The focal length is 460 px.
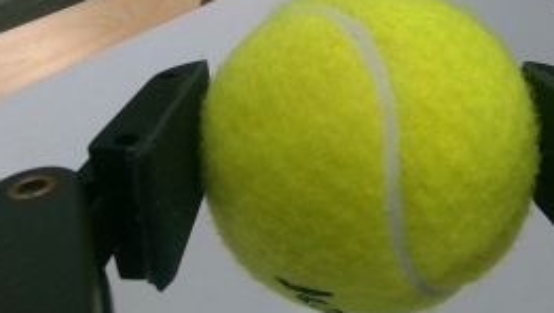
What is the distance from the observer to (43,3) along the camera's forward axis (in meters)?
1.604

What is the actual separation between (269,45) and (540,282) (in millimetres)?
247

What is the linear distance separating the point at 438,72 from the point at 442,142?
0.040ft

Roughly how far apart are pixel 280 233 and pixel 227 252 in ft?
0.610

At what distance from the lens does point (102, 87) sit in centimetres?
34.4

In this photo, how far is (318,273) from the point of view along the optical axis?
85mm

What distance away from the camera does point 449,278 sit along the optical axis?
0.273 ft

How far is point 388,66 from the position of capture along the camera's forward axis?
2.93 inches

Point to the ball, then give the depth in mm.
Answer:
[366, 151], 74 mm

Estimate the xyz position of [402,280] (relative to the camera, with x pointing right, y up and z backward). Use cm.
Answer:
(2.3, -2.2, -8.2)

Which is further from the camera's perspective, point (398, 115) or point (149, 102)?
point (149, 102)

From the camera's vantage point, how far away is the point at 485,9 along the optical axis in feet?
1.399

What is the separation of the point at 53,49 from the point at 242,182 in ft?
1.245

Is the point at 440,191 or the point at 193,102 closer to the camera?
the point at 440,191

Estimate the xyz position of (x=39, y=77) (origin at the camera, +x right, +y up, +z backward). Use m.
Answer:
(-0.187, 0.064, -0.386)

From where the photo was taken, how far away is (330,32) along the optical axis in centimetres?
7.9

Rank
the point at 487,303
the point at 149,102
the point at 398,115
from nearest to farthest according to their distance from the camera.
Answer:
1. the point at 398,115
2. the point at 149,102
3. the point at 487,303

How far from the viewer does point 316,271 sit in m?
0.085
